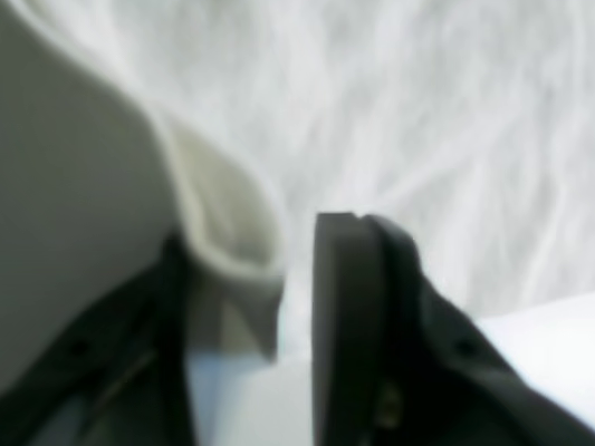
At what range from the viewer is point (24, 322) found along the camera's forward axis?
0.300 feet

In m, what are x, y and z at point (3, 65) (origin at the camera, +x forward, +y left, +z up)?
(0.095, 0.045, 0.024)

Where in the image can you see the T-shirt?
[450,51]

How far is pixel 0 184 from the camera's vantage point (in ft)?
0.302

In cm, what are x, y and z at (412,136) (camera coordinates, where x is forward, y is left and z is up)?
(14.3, -2.6, 1.9)

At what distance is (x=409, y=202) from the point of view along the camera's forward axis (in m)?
0.141

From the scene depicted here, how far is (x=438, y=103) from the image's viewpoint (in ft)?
0.489

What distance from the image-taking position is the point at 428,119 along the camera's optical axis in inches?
5.76

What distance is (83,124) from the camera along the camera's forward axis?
0.321ft

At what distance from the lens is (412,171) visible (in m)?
0.142

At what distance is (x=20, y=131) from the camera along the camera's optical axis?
94 millimetres
